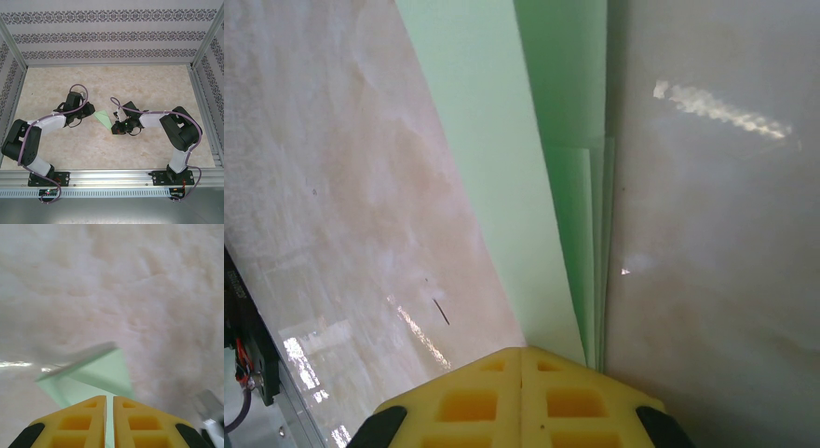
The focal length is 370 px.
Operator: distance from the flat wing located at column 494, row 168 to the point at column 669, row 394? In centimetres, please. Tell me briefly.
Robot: 5.9 cm or so.
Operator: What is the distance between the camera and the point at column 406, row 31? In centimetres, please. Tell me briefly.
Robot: Maybe 10.4 cm.
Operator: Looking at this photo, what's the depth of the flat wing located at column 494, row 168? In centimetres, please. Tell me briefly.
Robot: Approximately 8.5 cm.
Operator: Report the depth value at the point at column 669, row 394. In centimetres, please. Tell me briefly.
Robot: I'd estimate 6.9 cm.
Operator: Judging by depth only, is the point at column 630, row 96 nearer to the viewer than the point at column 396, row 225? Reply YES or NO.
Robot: YES
